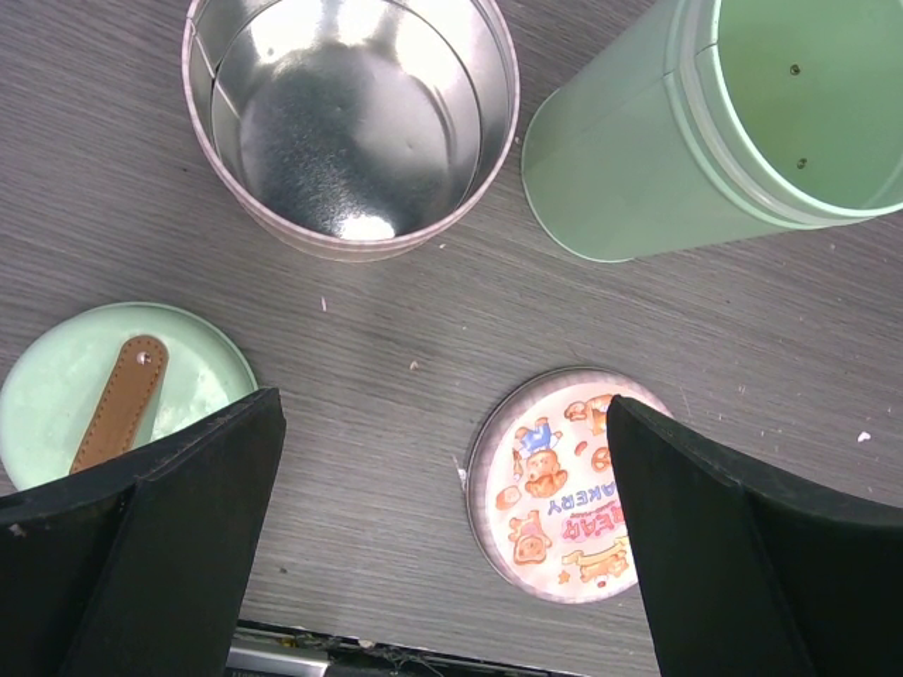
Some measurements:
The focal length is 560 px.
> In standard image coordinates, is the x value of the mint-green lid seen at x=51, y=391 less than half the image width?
Yes
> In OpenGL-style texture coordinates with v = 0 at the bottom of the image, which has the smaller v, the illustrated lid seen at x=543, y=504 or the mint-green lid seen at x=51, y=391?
The illustrated lid
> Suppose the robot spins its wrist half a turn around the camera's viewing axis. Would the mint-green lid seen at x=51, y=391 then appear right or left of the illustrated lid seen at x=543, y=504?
Right
